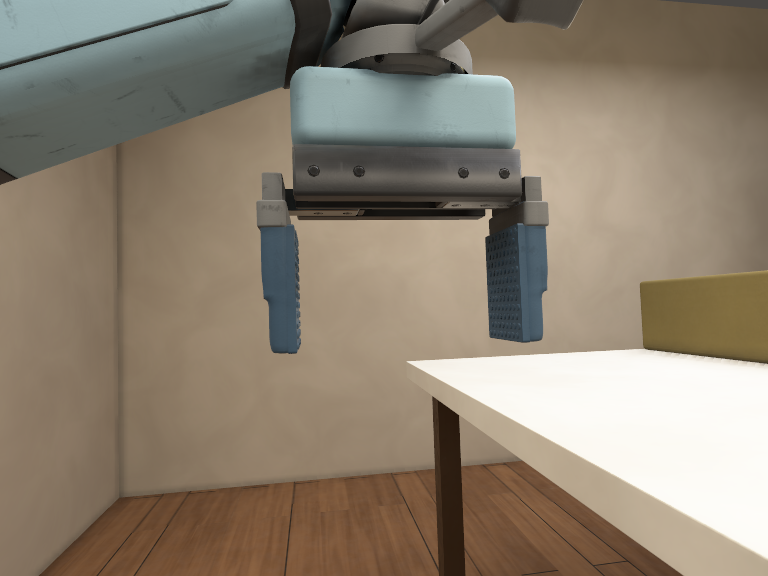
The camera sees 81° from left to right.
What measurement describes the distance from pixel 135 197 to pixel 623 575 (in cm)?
264.7

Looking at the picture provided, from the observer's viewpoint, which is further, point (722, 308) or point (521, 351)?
point (521, 351)

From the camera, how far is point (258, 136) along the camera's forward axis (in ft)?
8.067

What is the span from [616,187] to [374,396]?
6.338ft

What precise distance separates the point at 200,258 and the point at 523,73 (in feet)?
7.060

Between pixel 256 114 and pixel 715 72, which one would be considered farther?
pixel 715 72

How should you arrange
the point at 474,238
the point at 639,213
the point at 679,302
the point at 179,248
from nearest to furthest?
the point at 679,302
the point at 179,248
the point at 474,238
the point at 639,213

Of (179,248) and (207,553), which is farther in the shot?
(179,248)

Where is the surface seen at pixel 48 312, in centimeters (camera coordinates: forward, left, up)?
(170.2, 125.8, -9.2)

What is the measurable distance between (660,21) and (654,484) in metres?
3.464

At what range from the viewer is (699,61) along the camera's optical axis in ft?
9.573

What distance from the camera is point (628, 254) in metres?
2.772

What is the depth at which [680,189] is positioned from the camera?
2851mm

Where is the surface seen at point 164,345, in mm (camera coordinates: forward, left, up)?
(2334, 1128, -296)

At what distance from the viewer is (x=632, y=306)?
2759 mm

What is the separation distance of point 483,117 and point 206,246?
2.412 meters

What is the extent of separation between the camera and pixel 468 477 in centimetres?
237.8

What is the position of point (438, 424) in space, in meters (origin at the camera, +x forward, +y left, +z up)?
(1.246, -0.150, -0.375)

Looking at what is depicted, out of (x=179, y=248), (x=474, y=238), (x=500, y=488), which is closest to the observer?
(x=500, y=488)

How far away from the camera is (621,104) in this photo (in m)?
2.814

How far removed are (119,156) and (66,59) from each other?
261.0 cm

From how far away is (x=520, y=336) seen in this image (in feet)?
0.647

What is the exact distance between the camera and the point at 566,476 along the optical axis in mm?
504
